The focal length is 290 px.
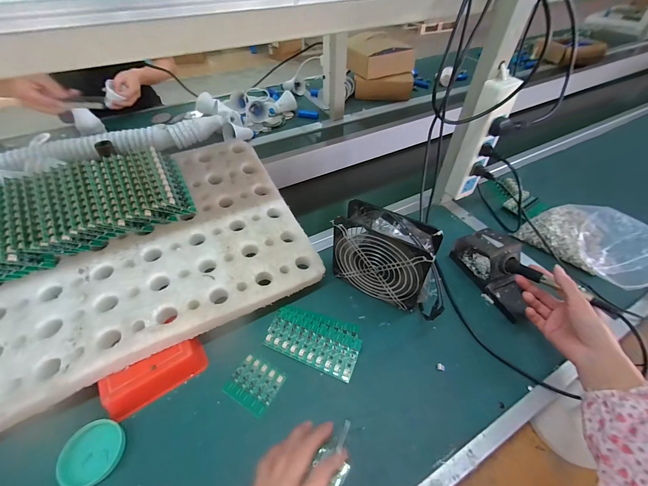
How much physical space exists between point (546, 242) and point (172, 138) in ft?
3.020

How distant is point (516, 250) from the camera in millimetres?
471

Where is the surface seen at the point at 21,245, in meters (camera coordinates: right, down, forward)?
(-0.431, 0.004, 0.408)

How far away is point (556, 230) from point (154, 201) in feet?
2.389

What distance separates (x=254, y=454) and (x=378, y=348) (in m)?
0.210

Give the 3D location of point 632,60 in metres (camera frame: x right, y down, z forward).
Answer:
(1.664, -0.982, 1.543)

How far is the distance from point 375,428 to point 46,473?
0.392 meters

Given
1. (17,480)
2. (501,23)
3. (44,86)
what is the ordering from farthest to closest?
(44,86) → (501,23) → (17,480)

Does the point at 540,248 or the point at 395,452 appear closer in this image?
the point at 395,452

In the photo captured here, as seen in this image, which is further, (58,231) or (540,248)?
(540,248)

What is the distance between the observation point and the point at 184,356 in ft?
1.290

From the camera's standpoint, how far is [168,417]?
1.228ft

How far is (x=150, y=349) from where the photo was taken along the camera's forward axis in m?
0.371

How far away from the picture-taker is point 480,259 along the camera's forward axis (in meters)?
0.536

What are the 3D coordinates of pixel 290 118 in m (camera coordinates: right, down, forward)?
(-0.112, -0.423, 0.970)

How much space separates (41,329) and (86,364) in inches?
3.88

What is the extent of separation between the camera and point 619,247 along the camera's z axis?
0.500 m

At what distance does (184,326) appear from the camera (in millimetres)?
386

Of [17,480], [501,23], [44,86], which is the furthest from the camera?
[44,86]

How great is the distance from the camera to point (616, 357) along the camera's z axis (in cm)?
34.0

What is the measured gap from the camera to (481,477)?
94.7 cm

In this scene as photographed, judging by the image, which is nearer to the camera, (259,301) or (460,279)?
(259,301)

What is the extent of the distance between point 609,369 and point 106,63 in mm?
632
